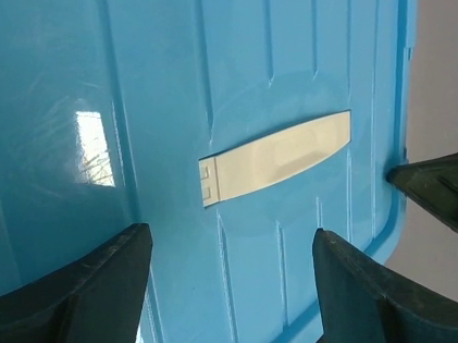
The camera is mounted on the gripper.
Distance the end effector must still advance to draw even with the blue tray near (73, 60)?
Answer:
~0.8 in
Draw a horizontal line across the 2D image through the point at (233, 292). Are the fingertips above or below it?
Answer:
Above
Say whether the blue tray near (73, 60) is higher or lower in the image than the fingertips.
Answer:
Higher
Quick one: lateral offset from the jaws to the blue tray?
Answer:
Left by 1.7 in
